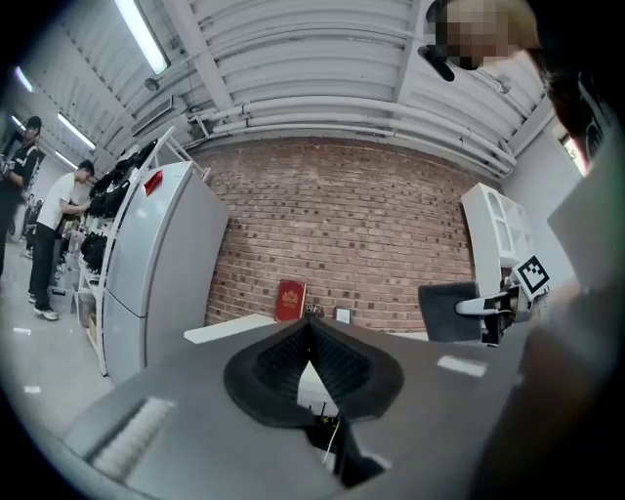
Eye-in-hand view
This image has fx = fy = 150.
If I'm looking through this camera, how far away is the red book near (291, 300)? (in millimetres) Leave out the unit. 882
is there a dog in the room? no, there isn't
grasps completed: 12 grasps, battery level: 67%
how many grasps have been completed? 12 grasps have been completed.
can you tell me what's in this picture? a wide fisheye view from a gripper over a grey table in a workshop-like room, with a patterned wall, a fridge, shelves and a few people around.
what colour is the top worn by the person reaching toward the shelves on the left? white
